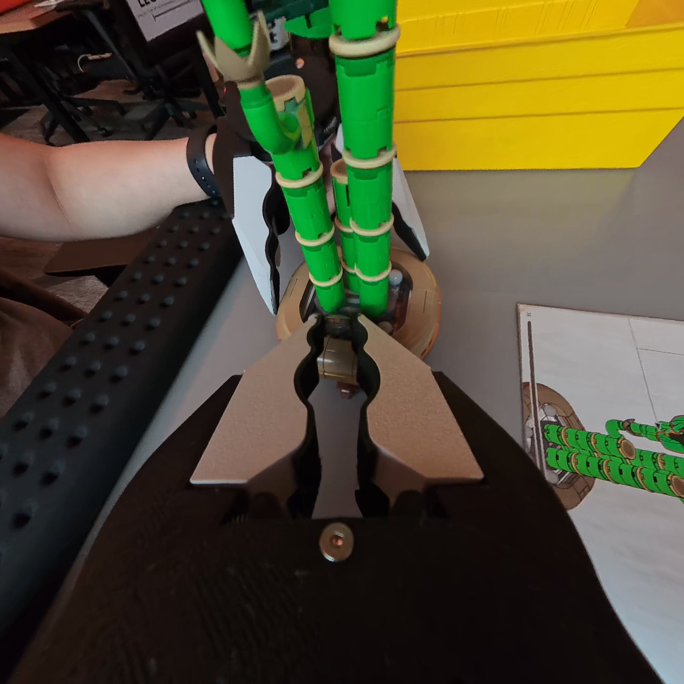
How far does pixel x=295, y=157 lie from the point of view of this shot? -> Around 9.4 centimetres
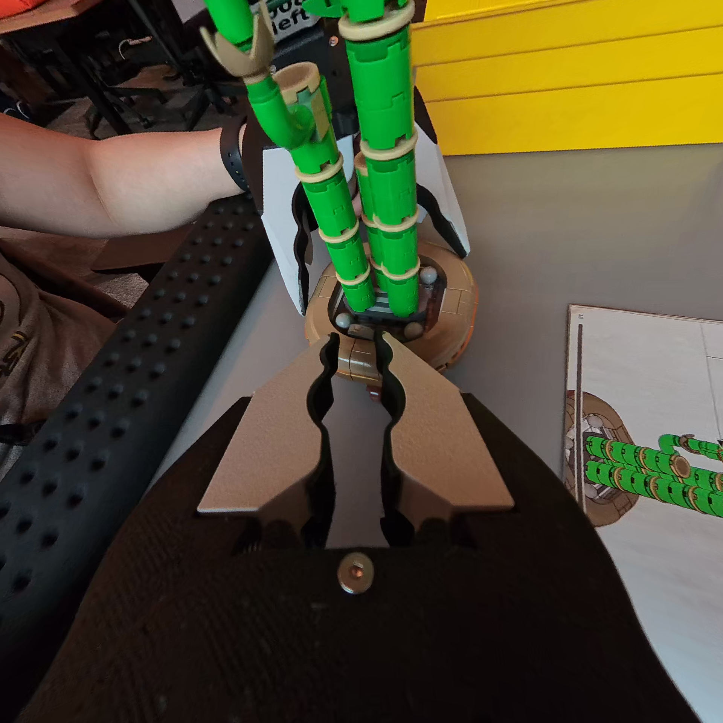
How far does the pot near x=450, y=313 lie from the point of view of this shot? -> Around 15.9 centimetres
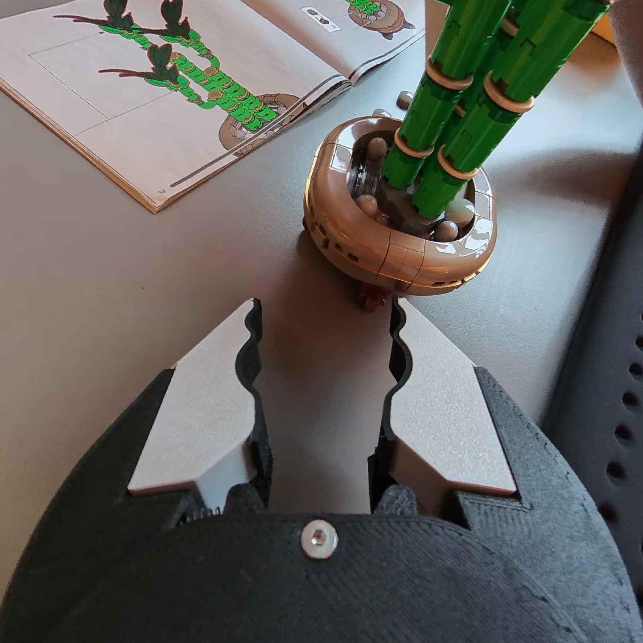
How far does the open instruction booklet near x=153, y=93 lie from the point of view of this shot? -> Around 21.1 centimetres
